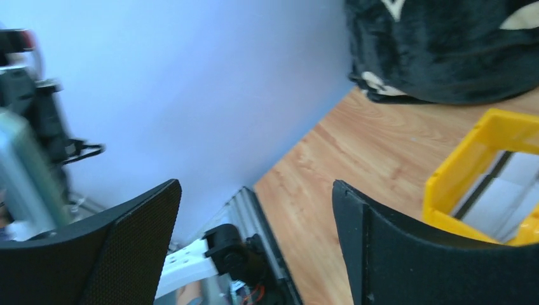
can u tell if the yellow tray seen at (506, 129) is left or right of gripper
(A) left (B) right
B
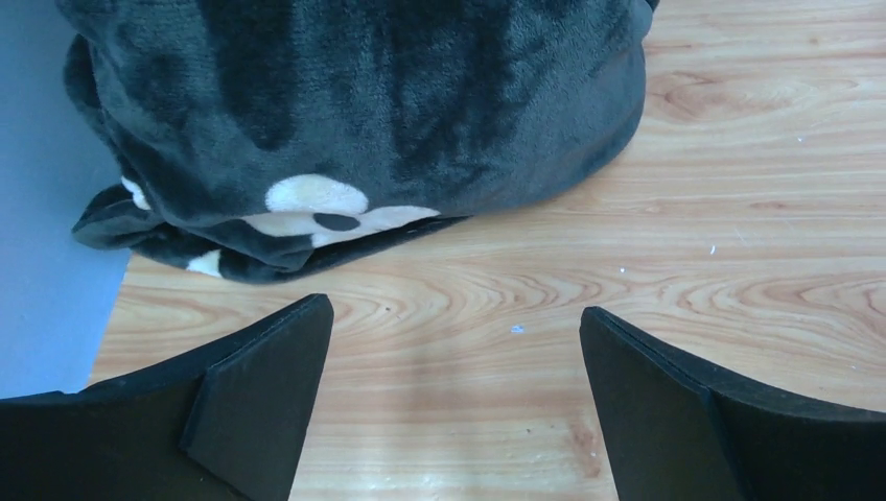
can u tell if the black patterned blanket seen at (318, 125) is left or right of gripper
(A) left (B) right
A
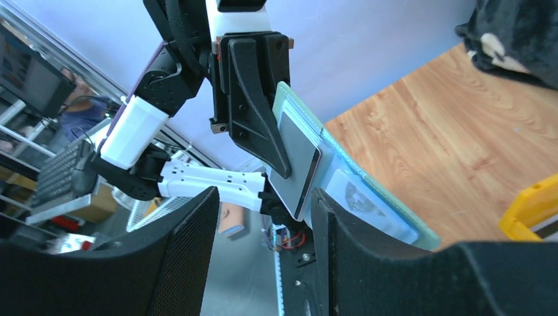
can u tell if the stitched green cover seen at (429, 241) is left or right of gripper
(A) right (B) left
A
